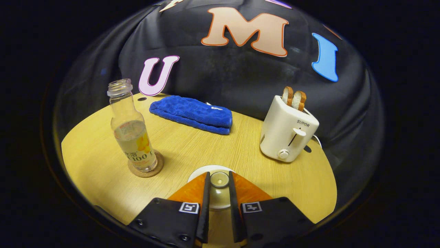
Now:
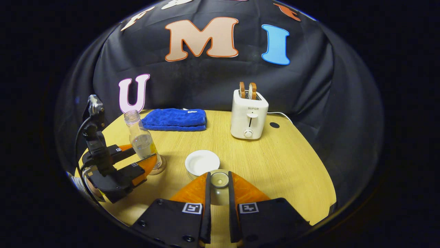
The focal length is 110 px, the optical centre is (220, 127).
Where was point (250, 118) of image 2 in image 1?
[294, 135]
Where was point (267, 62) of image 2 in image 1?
[316, 72]
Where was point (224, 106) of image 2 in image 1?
[254, 112]
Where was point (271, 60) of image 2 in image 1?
[320, 71]
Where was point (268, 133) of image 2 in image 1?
[301, 157]
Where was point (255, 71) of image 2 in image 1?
[302, 80]
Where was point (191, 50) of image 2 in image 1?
[234, 38]
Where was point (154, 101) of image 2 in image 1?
[176, 88]
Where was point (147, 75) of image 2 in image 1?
[177, 58]
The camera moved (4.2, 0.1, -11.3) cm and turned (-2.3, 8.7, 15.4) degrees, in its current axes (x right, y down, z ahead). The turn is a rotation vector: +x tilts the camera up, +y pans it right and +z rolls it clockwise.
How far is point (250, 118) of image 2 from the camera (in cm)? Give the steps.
Same point in image 1: (294, 135)
Lens distortion: too large to triangulate
Depth by eye ≈ 37.0 cm
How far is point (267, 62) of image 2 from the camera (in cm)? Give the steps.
Same point in image 1: (316, 72)
Lens distortion: too large to triangulate
Depth by eye ≈ 44.3 cm
